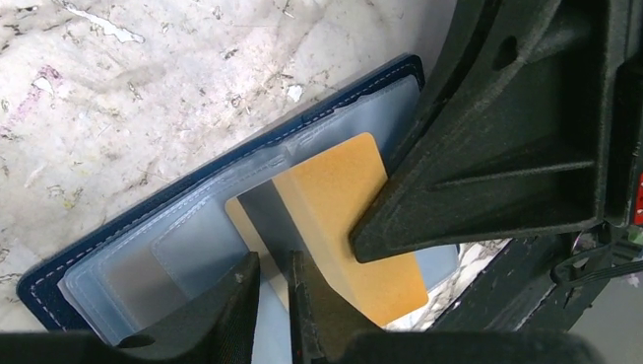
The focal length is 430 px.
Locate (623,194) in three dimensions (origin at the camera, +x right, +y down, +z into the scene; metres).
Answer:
(0.090, 0.004, 0.132)

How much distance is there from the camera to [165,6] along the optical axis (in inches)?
4.80

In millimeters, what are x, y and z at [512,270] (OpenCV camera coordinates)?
(118, 55, 270)

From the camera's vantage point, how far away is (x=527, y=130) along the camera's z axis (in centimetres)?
14.0

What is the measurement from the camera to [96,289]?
12.0cm

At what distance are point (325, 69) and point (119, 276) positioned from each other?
0.099 meters

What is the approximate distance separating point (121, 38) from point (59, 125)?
0.029 metres

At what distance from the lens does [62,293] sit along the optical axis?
0.116 metres

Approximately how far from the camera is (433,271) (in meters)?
0.207

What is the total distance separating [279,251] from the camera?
0.150 m

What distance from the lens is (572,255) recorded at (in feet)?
0.938

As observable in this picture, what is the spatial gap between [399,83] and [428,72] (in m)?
0.024

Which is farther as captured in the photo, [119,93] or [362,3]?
[362,3]

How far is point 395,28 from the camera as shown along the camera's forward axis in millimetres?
173

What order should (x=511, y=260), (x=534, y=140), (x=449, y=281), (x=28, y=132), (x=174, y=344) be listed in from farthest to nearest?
(x=511, y=260) > (x=449, y=281) > (x=534, y=140) > (x=28, y=132) > (x=174, y=344)

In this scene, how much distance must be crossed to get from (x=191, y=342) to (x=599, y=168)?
12.6 cm

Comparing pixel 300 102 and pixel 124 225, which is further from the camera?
pixel 300 102

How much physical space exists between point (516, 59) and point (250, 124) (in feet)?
0.267

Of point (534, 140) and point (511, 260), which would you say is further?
point (511, 260)

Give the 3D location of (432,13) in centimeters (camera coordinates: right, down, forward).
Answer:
(4.5, -6.9, 18.3)

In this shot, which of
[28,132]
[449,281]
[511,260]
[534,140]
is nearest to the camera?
[28,132]

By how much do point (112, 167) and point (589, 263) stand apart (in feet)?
1.046

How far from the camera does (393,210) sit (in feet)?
0.484
